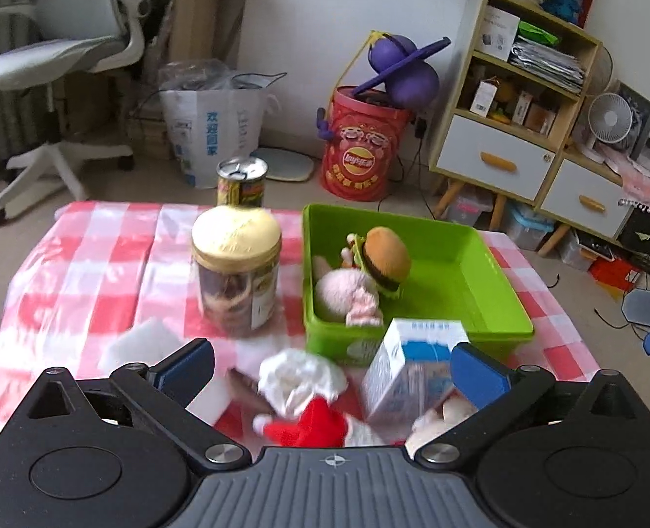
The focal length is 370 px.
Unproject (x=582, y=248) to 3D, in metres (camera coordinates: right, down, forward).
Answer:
(0.967, -0.058, 1.135)

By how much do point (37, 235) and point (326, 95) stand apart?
110.7cm

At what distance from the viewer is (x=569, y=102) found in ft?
2.88

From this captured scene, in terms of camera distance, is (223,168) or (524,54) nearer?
(223,168)

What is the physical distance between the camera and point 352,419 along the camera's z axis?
0.25 m

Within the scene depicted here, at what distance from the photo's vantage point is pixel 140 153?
1.23 m

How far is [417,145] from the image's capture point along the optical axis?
1257 mm

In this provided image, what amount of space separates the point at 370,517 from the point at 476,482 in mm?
20

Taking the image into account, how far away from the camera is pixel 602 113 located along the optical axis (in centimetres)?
91.4

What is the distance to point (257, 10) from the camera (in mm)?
1118

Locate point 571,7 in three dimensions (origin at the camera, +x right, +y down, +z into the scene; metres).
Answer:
(0.800, -0.839, 0.765)

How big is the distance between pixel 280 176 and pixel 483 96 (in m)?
0.73

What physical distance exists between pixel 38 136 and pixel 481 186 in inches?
68.79

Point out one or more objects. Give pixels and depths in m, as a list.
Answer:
- pink plush doll (350, 293): 0.329 m
- pale plush toy (438, 420): 0.254 m
- bench (90, 273): 0.384 m
- Santa toy (317, 427): 0.235 m
- tin can (242, 183): 0.360 m
- cream lid (236, 268): 0.307 m

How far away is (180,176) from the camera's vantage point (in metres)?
1.18

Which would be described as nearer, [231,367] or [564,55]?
[231,367]

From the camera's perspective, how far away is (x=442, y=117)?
40.95 inches

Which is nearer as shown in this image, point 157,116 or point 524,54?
point 524,54
